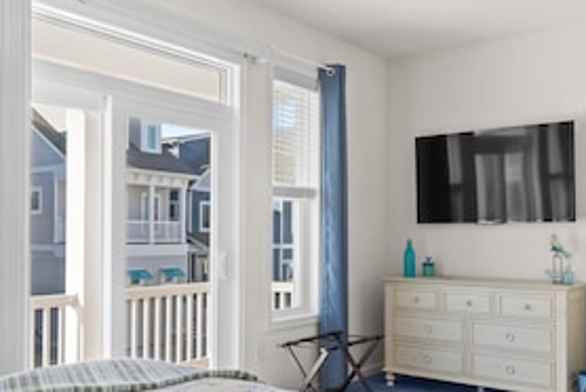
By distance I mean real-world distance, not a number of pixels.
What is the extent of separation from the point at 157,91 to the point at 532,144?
2.77 meters

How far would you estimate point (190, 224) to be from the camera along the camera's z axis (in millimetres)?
4008

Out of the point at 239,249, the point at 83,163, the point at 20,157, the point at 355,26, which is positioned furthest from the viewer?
the point at 355,26

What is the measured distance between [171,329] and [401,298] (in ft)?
6.31

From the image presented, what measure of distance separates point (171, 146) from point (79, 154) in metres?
0.60

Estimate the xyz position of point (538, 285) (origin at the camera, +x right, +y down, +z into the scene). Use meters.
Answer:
(1.68, 0.62, 4.59)

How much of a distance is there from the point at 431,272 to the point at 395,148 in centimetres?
109

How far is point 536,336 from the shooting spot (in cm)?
446

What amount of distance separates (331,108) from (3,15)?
2.55m

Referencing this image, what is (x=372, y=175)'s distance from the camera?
5.48 meters

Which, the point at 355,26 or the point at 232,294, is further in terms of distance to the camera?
the point at 355,26

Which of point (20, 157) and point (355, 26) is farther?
point (355, 26)

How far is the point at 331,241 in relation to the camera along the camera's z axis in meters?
4.79

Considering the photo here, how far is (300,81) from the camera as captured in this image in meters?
4.75

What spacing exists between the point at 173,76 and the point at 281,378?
82.1 inches

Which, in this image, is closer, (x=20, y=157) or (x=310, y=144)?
(x=20, y=157)

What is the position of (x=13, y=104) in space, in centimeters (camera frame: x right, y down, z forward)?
(-118, -38, 281)

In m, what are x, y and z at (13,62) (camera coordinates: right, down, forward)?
(-1.18, -0.56, 2.82)

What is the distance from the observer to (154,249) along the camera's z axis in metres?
3.77

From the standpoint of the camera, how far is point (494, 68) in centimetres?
521

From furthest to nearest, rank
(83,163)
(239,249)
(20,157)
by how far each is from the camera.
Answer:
1. (239,249)
2. (83,163)
3. (20,157)

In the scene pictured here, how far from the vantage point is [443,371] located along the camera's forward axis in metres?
4.85

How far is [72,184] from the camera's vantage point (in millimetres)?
3438
